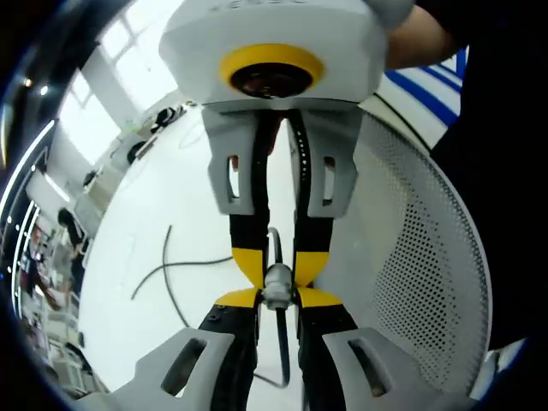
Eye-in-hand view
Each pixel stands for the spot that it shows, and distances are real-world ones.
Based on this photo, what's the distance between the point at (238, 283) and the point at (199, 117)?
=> Looks like 102.4 cm.
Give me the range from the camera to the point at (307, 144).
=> Its depth is about 8.8 cm.
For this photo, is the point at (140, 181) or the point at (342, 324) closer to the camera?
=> The point at (342, 324) is the nearer one.
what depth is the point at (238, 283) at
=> Looks like 31.8 cm.
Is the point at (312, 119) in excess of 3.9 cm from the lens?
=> yes
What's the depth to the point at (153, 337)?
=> Looks like 27.6 cm.
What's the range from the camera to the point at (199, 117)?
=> Estimated at 95.0 cm.
